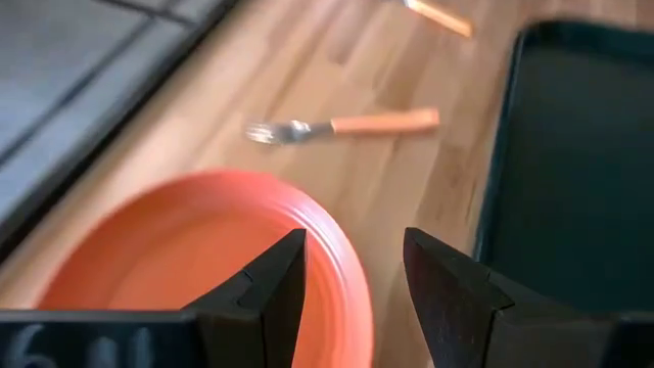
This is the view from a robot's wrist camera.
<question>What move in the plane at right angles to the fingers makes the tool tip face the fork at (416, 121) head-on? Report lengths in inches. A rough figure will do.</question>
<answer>right 3 inches; up 0 inches</answer>
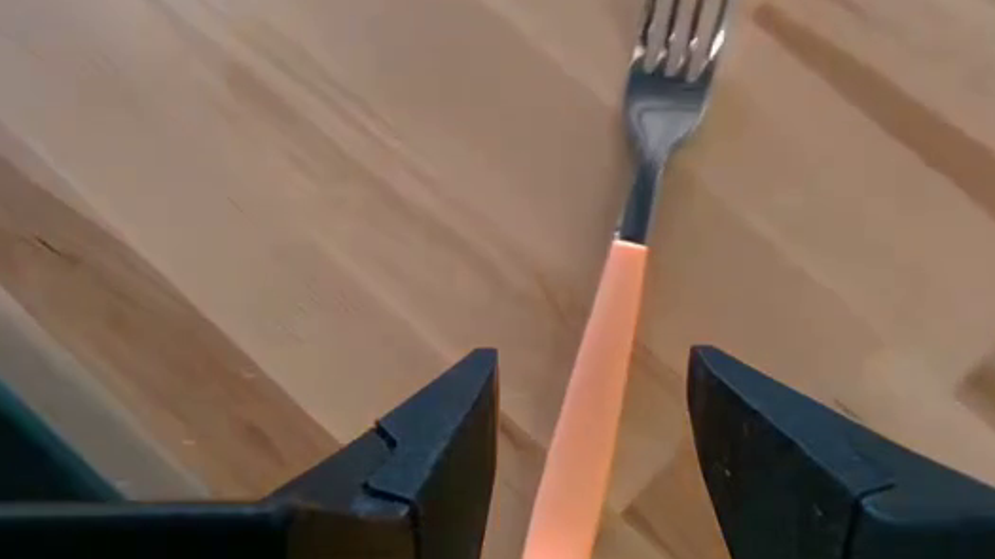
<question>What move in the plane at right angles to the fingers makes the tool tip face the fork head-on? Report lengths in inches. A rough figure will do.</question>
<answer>right 1 inch; up 2 inches</answer>
